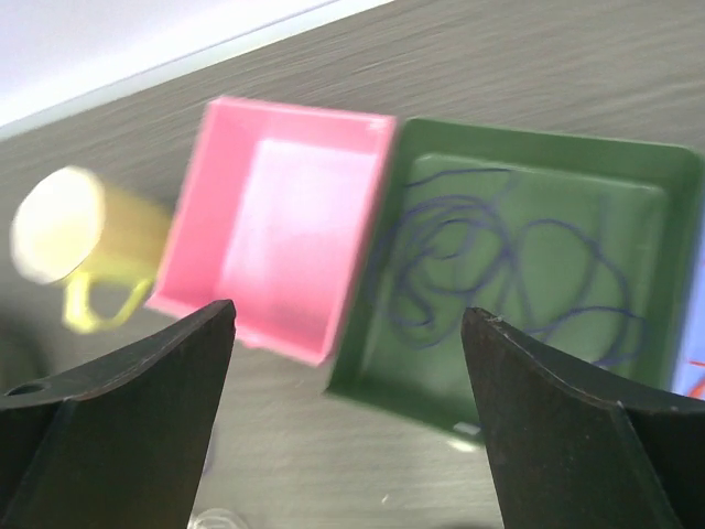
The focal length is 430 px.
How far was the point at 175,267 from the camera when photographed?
335 millimetres

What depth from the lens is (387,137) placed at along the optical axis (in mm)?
284

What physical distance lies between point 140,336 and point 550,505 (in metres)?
0.409

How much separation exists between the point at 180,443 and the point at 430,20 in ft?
1.244

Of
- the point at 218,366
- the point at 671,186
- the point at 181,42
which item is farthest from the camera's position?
the point at 181,42

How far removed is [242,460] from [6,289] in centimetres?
35.4

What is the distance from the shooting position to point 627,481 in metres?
0.062

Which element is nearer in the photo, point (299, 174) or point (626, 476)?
point (626, 476)

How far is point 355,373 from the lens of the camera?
32.7 centimetres

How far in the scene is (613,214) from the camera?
29.5 cm

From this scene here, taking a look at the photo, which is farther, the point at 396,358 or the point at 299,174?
the point at 299,174

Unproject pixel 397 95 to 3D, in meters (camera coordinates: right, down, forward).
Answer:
(0.036, -0.143, 0.365)

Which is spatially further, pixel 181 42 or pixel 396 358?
pixel 181 42

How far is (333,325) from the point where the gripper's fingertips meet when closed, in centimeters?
12.7

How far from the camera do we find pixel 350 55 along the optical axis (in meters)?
0.386

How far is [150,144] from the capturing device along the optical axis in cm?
44.8

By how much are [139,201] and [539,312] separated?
0.321 meters

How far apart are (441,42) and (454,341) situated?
24.6cm

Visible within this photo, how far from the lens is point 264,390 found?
0.361m

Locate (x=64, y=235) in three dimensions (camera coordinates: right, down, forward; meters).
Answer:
(-0.225, -0.022, 0.331)

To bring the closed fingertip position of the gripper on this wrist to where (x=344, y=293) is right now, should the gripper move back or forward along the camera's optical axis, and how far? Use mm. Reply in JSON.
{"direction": "forward", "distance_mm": 126}

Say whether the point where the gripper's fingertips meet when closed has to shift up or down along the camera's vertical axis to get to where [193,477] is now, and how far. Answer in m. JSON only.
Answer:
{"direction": "down", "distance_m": 0.039}

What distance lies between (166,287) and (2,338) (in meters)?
0.250

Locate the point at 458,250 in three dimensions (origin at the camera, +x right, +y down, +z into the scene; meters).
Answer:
(0.079, -0.010, 0.325)

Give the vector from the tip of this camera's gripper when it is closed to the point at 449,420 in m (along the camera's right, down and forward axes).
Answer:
(0.069, 0.090, 0.146)

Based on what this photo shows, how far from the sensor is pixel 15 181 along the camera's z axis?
50.9cm

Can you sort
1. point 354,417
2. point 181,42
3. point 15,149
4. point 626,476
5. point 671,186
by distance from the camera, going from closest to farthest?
point 626,476 < point 671,186 < point 354,417 < point 181,42 < point 15,149
